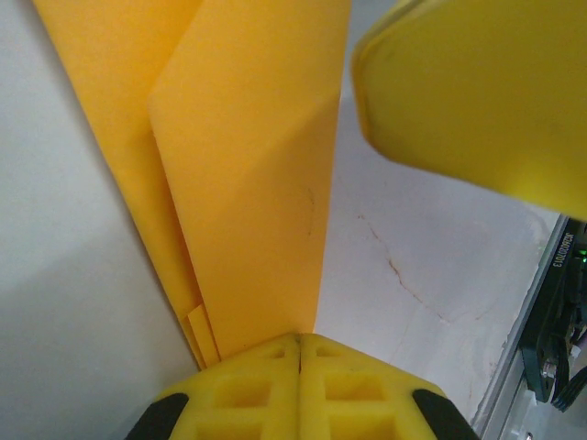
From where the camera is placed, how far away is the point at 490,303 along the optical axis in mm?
194

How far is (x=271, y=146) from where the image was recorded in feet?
0.250

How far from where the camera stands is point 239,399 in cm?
7.1

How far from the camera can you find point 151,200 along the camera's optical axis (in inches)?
2.53

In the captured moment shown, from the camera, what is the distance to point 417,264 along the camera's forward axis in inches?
5.43

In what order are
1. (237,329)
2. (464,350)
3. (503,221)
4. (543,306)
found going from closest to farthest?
1. (237,329)
2. (464,350)
3. (503,221)
4. (543,306)

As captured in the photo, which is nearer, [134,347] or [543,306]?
[134,347]

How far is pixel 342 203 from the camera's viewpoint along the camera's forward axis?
10.6 cm

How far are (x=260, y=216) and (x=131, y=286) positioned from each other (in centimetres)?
2.9

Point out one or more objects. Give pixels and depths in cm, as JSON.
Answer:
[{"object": "paper", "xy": [249, 183], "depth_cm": 7.5}]

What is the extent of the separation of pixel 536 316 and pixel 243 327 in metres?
0.252

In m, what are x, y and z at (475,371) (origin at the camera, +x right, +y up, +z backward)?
(0.095, -0.080, -0.187)

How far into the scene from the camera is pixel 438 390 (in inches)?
2.53

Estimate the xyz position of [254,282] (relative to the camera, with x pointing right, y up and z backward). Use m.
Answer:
(-0.009, -0.014, -0.080)

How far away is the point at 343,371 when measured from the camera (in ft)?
0.233

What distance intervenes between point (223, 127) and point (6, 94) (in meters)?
0.033

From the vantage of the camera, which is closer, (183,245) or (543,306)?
(183,245)

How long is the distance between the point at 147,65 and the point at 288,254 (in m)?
0.049
